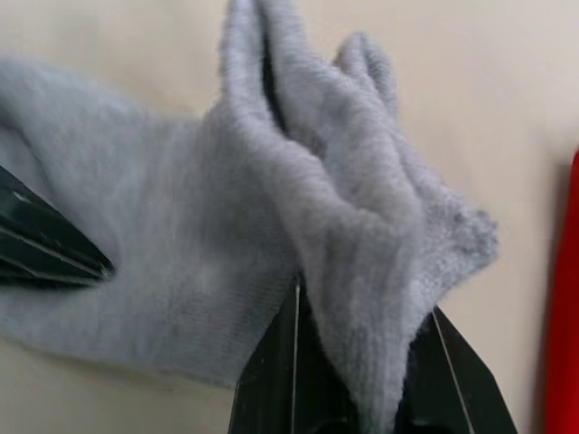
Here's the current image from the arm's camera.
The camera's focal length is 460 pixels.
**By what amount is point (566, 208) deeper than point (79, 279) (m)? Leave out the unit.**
0.035

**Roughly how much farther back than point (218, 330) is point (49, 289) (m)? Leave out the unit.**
0.024

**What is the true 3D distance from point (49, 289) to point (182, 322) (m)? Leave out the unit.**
0.045

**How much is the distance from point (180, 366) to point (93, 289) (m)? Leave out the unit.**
0.033

